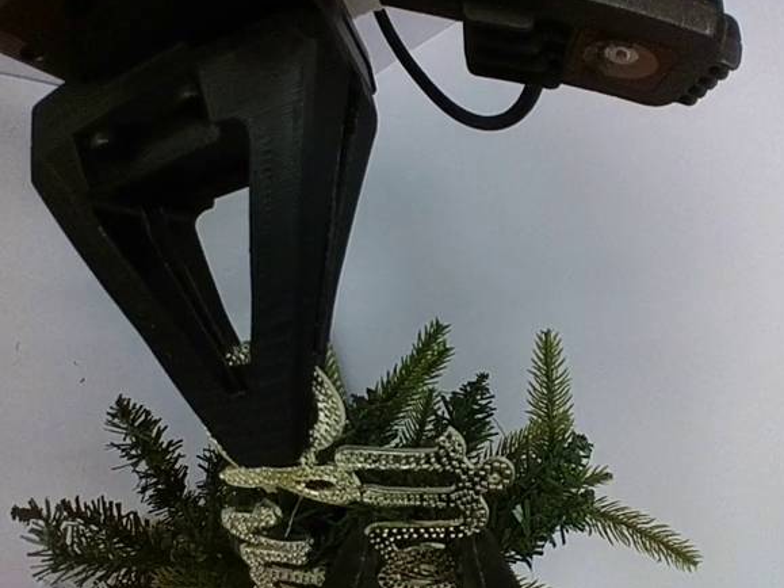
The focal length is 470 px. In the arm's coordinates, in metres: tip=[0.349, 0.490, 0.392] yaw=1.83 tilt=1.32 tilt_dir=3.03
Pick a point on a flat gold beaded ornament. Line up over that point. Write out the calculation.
Flat gold beaded ornament: at (404, 497)
Spot straight below the gripper: (421, 549)
Error right in the image ≈ -0.014 m
Error up in the image ≈ 0.008 m
Image right, in the arm's axes = (cos(yaw), sin(yaw)) = (cos(1.83), sin(1.83)) = (-0.256, 0.967)
Image up, in the arm's axes = (-sin(yaw), cos(yaw)) = (-0.967, -0.256)
Move = error right × image right + error up × image up = -0.014 × (-0.256, 0.967) + 0.008 × (-0.967, -0.256) = (-0.004, -0.016) m
Target = tip + move = (0.349, 0.490) + (-0.004, -0.016) = (0.345, 0.474) m
Distance to move = √((-0.004)² + (-0.016)²) = 0.016 m
Lined up before moving (within 0.02 m)? 0.016 < 0.02, so yes
